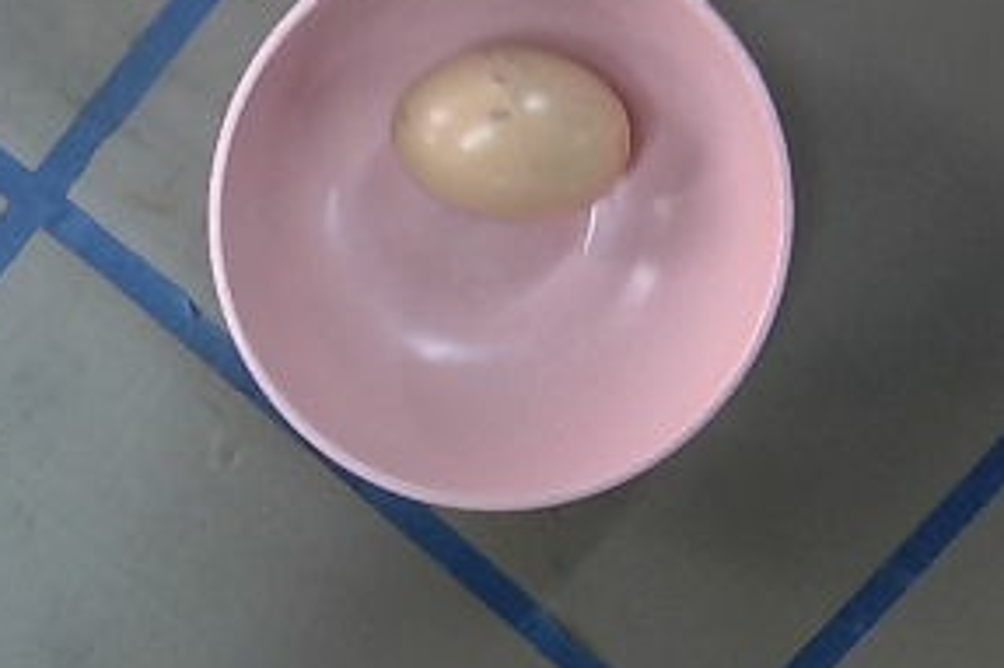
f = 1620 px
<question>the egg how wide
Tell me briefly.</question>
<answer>Probably around 0.054 m.</answer>
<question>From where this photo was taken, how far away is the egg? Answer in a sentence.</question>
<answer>That's 0.370 m.</answer>
